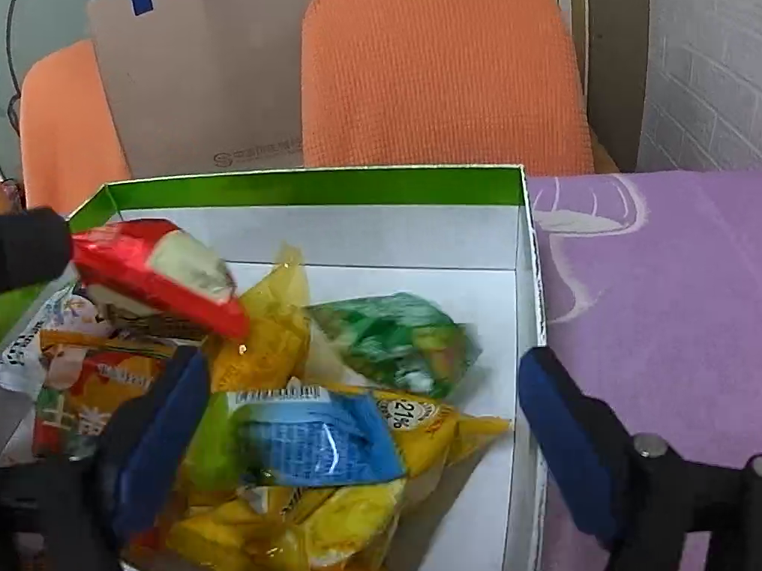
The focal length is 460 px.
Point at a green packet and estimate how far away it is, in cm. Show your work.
Location: (397, 336)
Edge pixels: (314, 324), (475, 356)
Apparent size = √((475 - 314)² + (356 - 324)²) = 164 px
True size ≈ 6.7 cm
Depth = focal length × true size / apparent size = 460 × 6.7 / 164 = 18.8 cm
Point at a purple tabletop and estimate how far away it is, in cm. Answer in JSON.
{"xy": [720, 298], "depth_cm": 20.0}
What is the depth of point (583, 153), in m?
0.532
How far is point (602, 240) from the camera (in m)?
0.259
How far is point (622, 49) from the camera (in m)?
0.772
